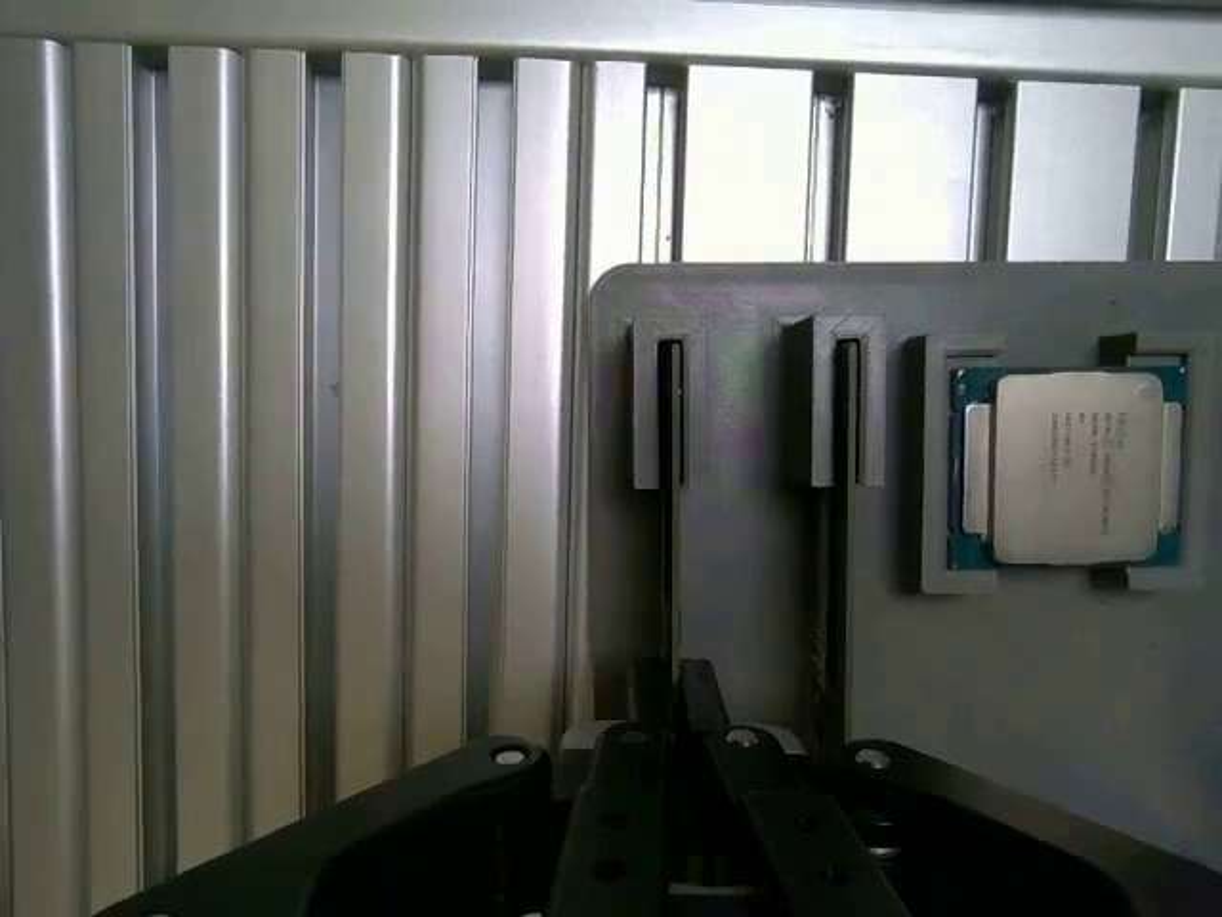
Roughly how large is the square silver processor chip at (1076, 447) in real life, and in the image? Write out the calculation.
True span ≈ 4.1 cm
Edges: (1075, 565), (1078, 374)
Apparent span = √((1078 − 1075)² + (565 − 374)²) = 191 px
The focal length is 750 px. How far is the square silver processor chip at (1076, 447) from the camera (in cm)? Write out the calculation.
Distance from the camera = focal length × true span / apparent span = 750 × 4.1 / 191 = 16.1 cm
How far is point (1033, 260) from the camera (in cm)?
17.9
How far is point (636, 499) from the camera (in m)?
0.176
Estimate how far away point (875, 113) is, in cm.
17.8
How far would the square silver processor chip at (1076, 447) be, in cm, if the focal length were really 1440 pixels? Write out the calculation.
Distance from the camera = focal length × true span / apparent span = 1440 × 4.1 / 191 = 30.9 cm
